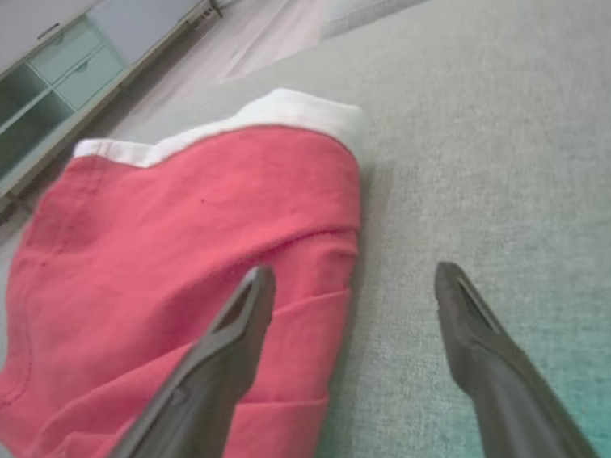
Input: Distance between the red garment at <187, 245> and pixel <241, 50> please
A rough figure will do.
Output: About 2138 mm.
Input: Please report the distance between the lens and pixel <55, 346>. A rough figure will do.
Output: About 158 mm.
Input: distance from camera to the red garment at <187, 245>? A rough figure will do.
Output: About 151 mm.
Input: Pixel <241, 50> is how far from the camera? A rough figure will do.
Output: About 2072 mm.
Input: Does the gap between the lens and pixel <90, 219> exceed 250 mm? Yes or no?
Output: No.
